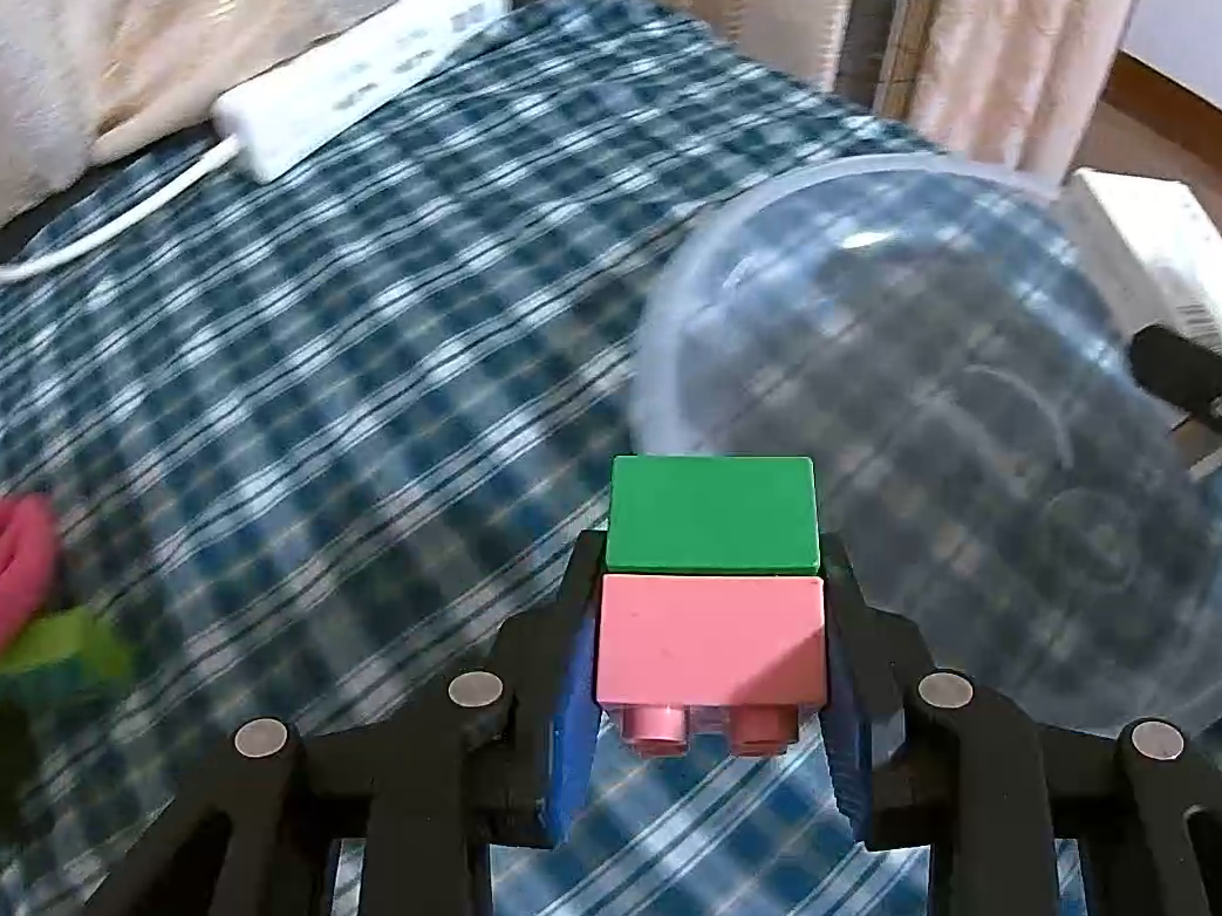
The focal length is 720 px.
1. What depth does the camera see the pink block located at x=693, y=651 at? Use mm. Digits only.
95
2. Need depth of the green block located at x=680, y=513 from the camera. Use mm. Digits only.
108
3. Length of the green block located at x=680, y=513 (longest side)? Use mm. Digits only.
31
